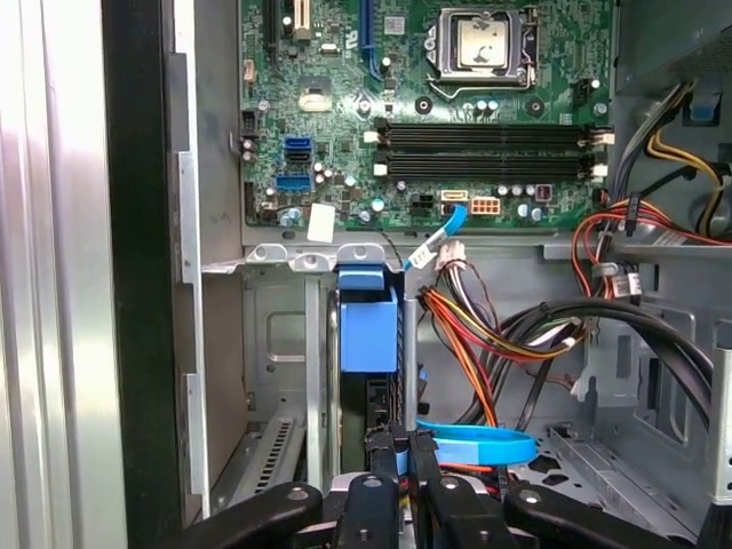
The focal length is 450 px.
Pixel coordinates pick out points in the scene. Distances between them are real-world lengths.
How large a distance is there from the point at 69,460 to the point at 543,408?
0.35 meters

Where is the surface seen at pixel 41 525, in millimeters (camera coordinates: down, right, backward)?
(185, -244, -337)

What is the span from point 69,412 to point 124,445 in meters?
0.23

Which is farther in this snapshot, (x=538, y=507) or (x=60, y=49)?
(x=60, y=49)

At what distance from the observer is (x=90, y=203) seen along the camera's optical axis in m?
0.32

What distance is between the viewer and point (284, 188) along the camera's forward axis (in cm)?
29.7

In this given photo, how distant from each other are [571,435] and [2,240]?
1.425ft

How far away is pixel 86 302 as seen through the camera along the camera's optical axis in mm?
325

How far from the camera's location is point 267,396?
32.7 centimetres

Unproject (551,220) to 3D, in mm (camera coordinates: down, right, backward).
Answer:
(-41, 127, -308)

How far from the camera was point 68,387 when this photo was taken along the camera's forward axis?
12.98 inches

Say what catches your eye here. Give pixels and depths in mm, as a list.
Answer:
- motherboard (459, 114): 300 mm
- disk (368, 332): 169 mm

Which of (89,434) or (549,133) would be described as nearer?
(549,133)

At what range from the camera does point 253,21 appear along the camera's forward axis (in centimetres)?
29.3

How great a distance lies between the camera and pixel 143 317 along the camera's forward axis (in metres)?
0.15

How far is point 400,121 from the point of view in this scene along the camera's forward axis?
11.80 inches

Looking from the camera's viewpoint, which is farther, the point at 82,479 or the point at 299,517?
the point at 82,479

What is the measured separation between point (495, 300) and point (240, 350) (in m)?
0.18
